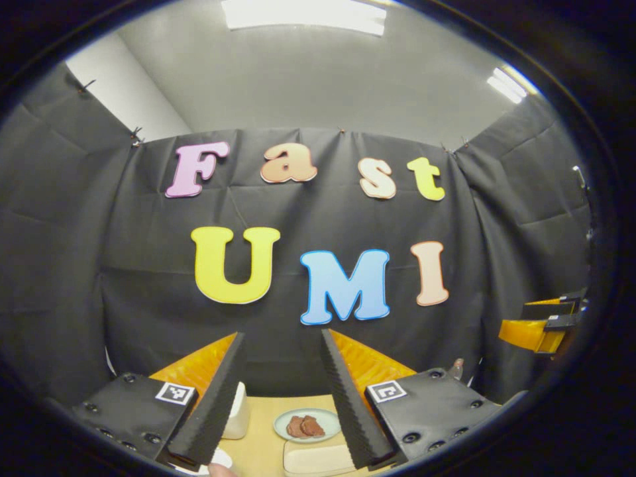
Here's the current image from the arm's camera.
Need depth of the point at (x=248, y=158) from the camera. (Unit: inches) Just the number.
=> 35.5
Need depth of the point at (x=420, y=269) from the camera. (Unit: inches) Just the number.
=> 32.5
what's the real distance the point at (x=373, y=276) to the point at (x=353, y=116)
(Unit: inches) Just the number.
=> 92.0
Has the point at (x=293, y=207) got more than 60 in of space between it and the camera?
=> nope
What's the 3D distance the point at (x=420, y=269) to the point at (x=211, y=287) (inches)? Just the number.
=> 33.7
